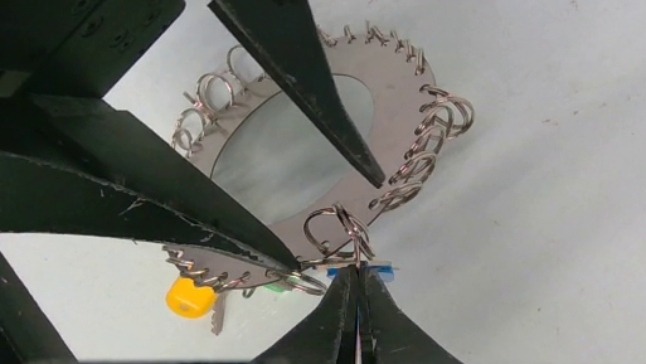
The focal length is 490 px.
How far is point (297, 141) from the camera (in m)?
0.268
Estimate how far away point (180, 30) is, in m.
0.271
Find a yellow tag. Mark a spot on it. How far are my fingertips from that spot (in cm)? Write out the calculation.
Where the fingertips would meet: pixel (358, 278), depth ≈ 14.9 cm
Yellow tag: pixel (187, 300), depth ≈ 25.7 cm
Forward = object depth − fingertip depth = 25.7 − 14.9 = 10.8 cm
Right of the fingertips ≈ -9.0 cm
Down from the fingertips ≈ 2.4 cm
Distance = √(forward² + right² + down²) = √(10.8² + (-9.0)² + 2.4²) = 14.3 cm
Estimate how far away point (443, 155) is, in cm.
26.7
